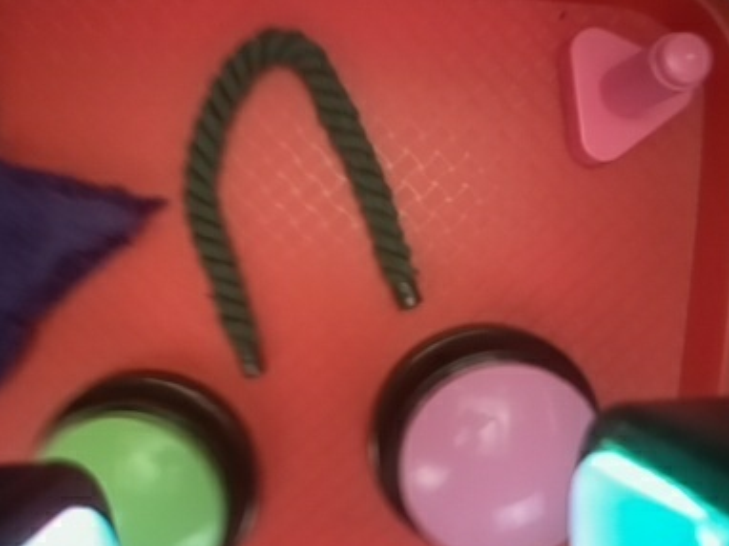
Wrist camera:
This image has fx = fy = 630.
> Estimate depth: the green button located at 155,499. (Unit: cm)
21.3 cm
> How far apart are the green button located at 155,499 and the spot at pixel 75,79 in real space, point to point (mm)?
159 mm
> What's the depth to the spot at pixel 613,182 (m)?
0.243 m
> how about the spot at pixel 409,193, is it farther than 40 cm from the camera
no
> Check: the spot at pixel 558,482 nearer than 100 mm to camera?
no
